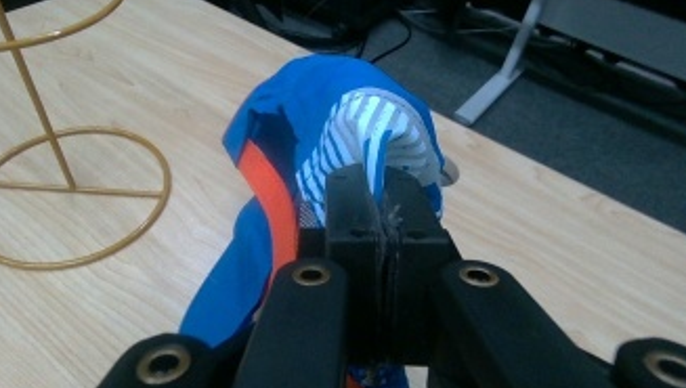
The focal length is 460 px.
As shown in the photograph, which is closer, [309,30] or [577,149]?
[577,149]

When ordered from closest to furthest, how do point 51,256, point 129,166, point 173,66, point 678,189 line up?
point 51,256 → point 129,166 → point 173,66 → point 678,189

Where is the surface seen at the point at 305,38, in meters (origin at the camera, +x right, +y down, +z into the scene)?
(-0.146, -0.598, 1.738)

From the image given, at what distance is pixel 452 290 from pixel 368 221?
21mm

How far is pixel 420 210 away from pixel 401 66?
174.0 centimetres

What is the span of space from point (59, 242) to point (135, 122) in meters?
0.151

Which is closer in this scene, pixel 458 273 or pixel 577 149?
pixel 458 273

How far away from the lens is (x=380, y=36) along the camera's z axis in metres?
1.881

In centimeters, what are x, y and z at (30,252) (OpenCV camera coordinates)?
(-23.7, 4.5, 33.4)

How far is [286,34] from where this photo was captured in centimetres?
171.9

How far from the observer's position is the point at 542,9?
1.531 m

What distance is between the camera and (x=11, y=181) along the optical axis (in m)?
0.374

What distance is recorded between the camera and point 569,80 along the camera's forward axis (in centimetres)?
182.6

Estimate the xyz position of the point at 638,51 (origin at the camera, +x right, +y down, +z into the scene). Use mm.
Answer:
(940, -455, 1476)

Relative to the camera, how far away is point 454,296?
0.224 feet

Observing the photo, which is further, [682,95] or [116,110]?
[682,95]

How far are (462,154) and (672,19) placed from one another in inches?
52.01

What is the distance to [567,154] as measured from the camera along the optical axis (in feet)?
4.977

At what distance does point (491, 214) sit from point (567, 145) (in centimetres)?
129.1

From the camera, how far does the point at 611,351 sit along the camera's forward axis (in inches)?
13.77

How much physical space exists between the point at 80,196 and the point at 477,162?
0.377 m

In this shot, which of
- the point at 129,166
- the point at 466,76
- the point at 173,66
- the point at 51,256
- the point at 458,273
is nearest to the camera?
the point at 458,273

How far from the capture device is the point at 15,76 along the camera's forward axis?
470mm
